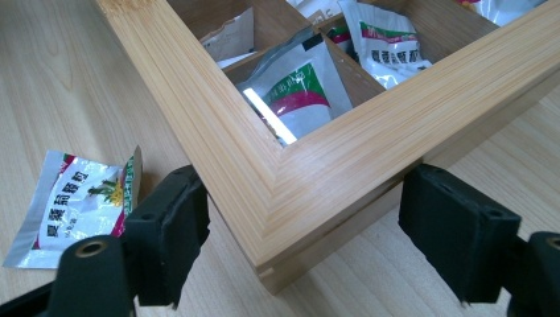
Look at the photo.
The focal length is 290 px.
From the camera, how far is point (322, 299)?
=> 0.150 m
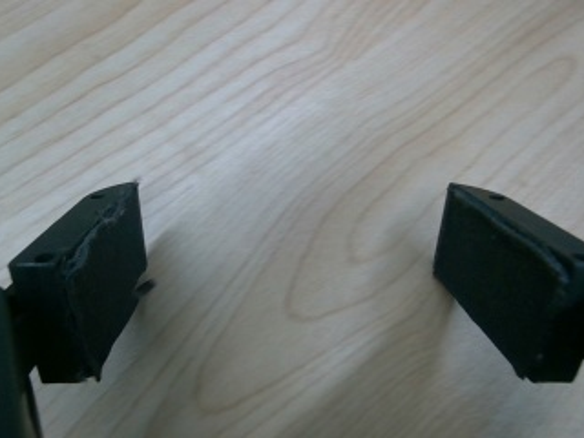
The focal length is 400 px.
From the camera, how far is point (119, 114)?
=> 0.117 m
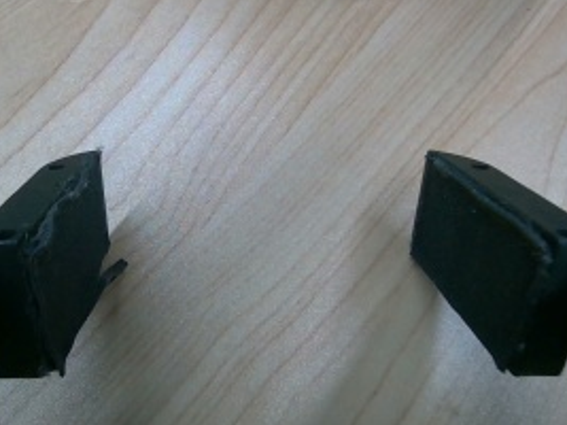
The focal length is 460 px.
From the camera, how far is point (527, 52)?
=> 0.136 m
